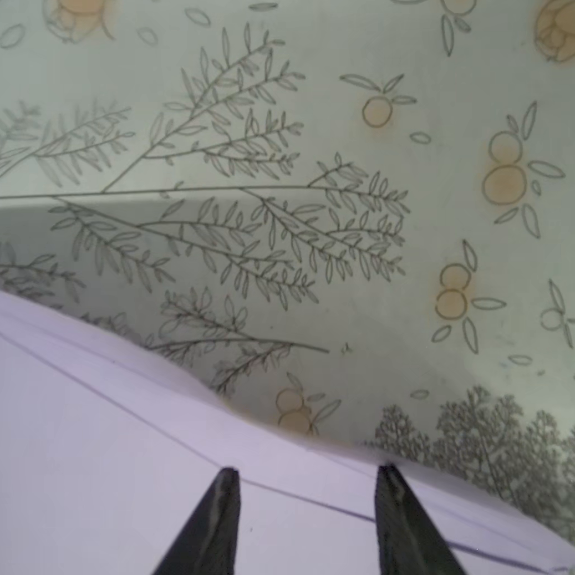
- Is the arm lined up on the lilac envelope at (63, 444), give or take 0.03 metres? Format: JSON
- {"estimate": false}
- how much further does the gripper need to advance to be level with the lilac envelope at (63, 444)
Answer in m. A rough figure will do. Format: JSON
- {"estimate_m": 0.02}
